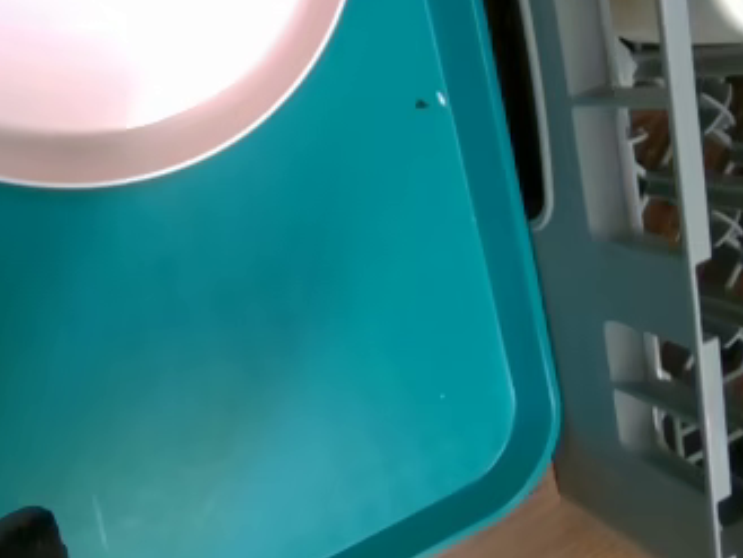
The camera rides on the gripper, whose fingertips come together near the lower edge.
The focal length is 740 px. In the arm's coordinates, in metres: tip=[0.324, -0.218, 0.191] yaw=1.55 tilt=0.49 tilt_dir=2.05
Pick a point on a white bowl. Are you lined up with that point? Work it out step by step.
White bowl: at (57, 30)
Where the gripper would land: (189, 266)
Offset right in the image ≈ -0.038 m
Offset up in the image ≈ 0.079 m
Image right, in the arm's axes = (cos(yaw), sin(yaw)) = (cos(1.55), sin(1.55)) = (0.021, 1.000)
Image up, in the arm's axes = (-sin(yaw), cos(yaw)) = (-1.000, 0.021)
Move = offset right × image right + offset up × image up = -0.038 × (0.021, 1.000) + 0.079 × (-1.000, 0.021) = (-0.080, -0.036) m
Goal = tip + move = (0.324, -0.218) + (-0.080, -0.036) = (0.244, -0.254) m
Distance to move = √((-0.080)² + (-0.036)²) = 0.088 m
Lined up (within 0.02 m)? 0.088 ≥ 0.02, so no
